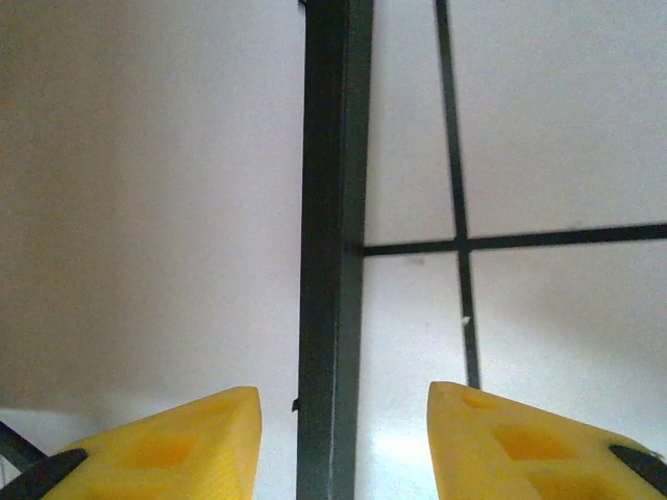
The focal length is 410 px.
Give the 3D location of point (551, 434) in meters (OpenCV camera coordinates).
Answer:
(0.036, 0.030, 0.068)

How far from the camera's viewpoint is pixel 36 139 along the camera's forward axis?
25.4cm

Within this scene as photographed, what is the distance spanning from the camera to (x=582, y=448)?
0.06 m

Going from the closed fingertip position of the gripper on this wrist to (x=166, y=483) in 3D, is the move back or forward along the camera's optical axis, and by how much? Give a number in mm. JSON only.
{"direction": "back", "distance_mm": 37}

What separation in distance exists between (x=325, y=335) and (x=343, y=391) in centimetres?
2.0

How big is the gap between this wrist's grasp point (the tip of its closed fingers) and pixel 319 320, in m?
0.04

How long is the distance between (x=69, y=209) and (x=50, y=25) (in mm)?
105

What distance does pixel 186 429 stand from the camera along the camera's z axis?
71 millimetres

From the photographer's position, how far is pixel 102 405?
9.32 inches

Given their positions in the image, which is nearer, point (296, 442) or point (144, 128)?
point (296, 442)

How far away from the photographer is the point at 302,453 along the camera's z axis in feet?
0.47

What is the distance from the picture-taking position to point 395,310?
0.13 m

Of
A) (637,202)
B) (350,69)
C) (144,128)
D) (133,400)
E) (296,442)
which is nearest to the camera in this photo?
(637,202)

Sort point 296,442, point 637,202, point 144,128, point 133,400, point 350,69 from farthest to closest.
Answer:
point 133,400 → point 144,128 → point 296,442 → point 350,69 → point 637,202

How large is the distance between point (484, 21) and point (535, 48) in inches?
0.63

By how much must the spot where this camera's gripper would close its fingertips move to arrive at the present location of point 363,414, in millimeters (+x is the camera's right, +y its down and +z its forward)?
(8, 21, 49)

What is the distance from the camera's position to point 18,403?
12.09 inches

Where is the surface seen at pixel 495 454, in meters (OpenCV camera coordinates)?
(0.024, 0.030, 0.061)

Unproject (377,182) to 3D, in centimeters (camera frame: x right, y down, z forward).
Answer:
(1.4, -2.3, 13.1)

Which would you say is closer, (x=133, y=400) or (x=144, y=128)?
(x=144, y=128)

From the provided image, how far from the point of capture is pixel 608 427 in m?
0.10

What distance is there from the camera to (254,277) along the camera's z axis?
0.536ft

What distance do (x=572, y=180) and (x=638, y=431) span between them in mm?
63

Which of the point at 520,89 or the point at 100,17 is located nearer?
the point at 520,89

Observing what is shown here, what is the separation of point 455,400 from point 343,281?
2.24 inches

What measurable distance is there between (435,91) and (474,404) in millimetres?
86

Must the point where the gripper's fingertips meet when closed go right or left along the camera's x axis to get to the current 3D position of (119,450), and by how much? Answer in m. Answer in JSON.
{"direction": "left", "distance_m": 0.036}
